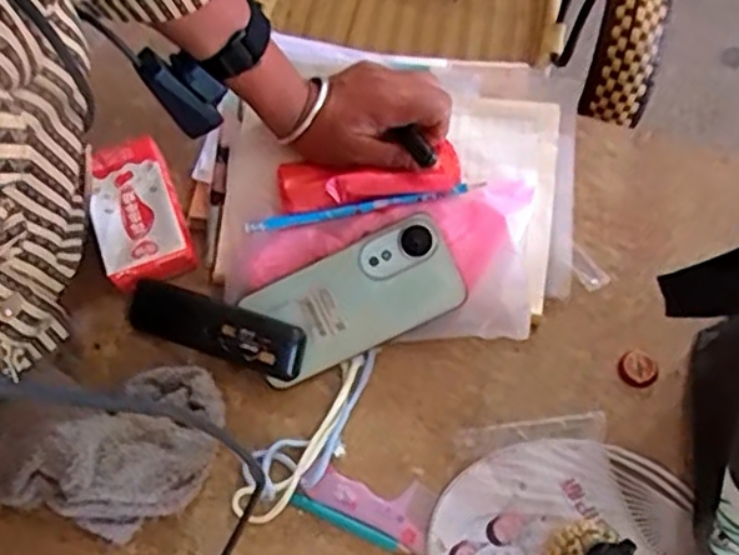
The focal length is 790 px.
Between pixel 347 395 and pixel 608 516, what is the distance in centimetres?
20.5

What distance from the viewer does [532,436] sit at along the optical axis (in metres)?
0.581

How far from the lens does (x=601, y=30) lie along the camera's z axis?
0.828 meters

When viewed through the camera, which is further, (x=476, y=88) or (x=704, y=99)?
(x=704, y=99)

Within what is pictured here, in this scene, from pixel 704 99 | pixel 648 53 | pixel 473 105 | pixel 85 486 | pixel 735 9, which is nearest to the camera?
pixel 85 486

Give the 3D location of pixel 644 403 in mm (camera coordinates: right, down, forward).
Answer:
(205, 94, 588)

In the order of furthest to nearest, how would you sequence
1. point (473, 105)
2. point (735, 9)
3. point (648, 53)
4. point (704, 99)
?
1. point (735, 9)
2. point (704, 99)
3. point (648, 53)
4. point (473, 105)

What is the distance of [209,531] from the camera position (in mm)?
563

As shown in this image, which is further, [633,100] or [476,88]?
[633,100]

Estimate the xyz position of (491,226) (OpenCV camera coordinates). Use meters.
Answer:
(0.090, -0.038, 0.586)

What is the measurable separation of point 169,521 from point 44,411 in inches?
4.60

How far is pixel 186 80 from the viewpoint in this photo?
54.3 centimetres

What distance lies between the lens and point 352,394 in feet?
1.937

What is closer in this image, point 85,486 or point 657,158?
point 85,486

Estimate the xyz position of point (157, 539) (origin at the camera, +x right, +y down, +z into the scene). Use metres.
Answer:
(-0.150, 0.186, 0.560)

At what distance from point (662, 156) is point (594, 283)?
0.129 m

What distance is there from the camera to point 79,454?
517 millimetres

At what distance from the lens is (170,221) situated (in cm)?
60.6

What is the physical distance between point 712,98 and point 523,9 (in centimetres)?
50.9

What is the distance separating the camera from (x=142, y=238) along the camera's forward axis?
59.7 centimetres

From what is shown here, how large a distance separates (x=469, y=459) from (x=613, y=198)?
0.243 meters

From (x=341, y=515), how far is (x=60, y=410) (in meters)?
0.209

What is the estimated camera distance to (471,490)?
1.839 feet
